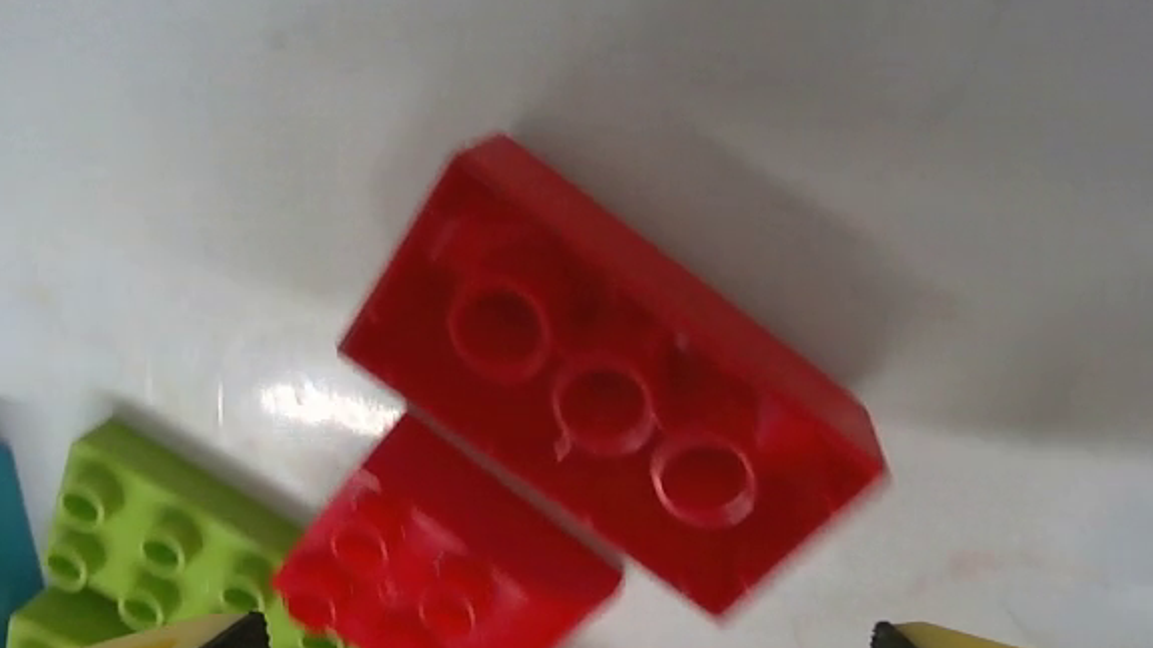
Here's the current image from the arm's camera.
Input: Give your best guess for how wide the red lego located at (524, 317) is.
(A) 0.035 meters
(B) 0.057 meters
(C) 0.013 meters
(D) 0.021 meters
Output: (A)
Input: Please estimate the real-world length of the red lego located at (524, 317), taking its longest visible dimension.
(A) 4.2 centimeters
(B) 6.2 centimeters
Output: (B)
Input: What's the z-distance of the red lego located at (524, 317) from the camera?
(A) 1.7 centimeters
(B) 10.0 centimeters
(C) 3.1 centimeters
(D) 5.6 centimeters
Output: (B)
